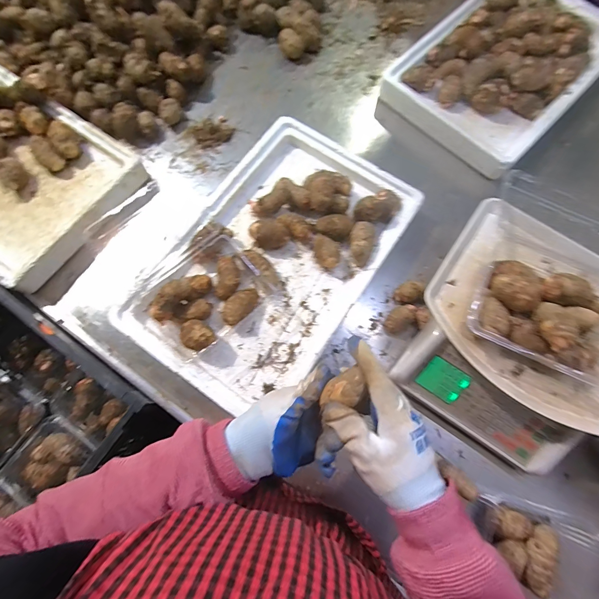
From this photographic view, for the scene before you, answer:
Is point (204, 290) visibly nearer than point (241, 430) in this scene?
No

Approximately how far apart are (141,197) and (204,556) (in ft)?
1.735

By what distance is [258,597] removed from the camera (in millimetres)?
191

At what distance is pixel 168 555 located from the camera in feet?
0.703

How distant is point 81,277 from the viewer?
577 mm

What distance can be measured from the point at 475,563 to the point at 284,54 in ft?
2.911

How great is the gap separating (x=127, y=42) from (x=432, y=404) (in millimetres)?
865

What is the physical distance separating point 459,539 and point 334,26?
3.112 feet

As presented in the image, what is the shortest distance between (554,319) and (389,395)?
218 millimetres

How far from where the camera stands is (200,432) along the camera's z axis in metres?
0.315

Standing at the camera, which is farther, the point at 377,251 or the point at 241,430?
the point at 377,251

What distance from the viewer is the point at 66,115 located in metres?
0.614

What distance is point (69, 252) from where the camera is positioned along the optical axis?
1.848ft

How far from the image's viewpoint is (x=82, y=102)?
639 mm

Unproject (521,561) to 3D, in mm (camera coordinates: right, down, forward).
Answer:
(283, 333, 419)

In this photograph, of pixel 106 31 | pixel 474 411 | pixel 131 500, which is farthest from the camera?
pixel 106 31

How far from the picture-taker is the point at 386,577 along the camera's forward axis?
372 millimetres

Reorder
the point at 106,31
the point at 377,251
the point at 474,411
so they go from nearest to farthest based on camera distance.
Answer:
the point at 474,411 → the point at 377,251 → the point at 106,31

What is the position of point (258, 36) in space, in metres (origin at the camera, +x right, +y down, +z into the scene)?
(-0.092, -0.593, 0.744)

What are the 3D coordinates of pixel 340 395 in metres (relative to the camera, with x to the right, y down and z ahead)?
(0.040, 0.092, 0.317)

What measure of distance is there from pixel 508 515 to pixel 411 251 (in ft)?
1.353

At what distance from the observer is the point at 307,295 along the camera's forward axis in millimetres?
540
